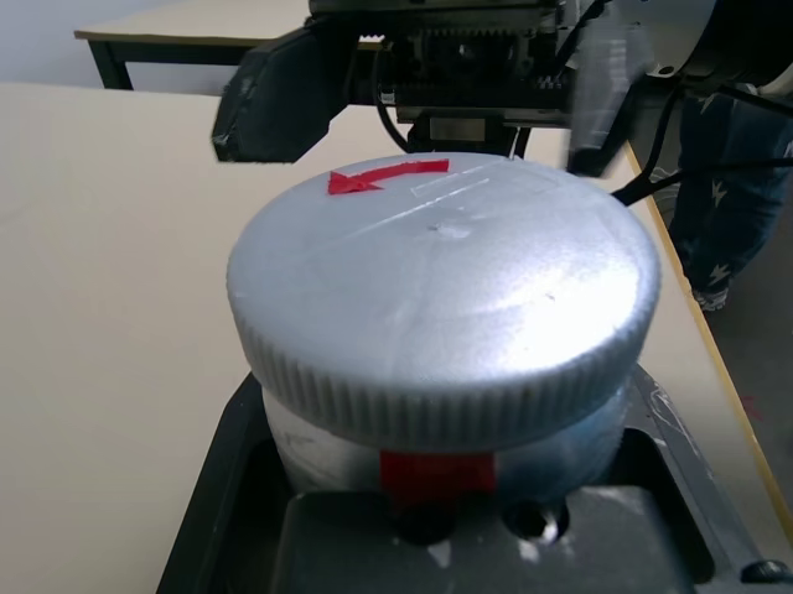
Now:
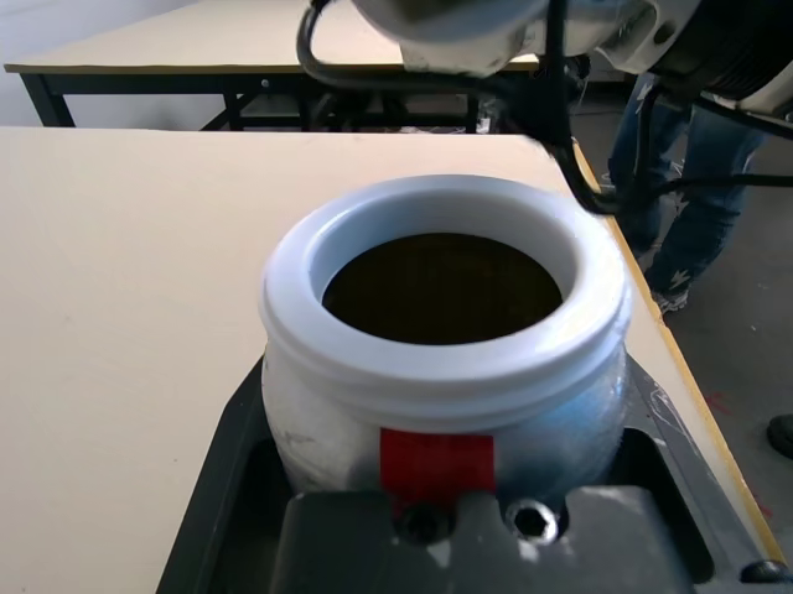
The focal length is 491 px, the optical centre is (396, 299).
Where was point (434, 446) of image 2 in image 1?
moved
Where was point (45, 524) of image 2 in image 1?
[128, 430]
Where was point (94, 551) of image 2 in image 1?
[169, 456]
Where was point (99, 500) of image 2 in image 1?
[172, 417]
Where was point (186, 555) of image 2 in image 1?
on the gripper
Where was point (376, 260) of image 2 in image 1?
moved
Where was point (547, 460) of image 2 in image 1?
on the gripper
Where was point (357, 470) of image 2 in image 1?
on the gripper
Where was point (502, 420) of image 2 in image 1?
on the gripper
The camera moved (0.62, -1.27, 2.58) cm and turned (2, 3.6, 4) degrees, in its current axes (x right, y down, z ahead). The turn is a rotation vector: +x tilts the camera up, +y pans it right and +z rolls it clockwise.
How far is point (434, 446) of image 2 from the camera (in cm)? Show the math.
Same point in image 1: it moved, so can't triangulate
Depth ~ 6.3 cm
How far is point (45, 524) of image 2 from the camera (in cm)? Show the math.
Same point in image 1: (128, 430)
Lens distortion: small
Without the rotation = (128, 430) rotated by (-2, -3.6, -4) degrees = (94, 474)
Parallax in y = 474 - 524 = -50 px
Pixels from centre = 474 - 299 = 175 px
Depth = (focal length * move down - pixels from centre * move ahead) / parallax = (491 * (-1.27) - 175 * 2.58) / (-50) = (-623.57 - 451.5) / (-50) = -1075.07 / (-50) = 21.5 cm
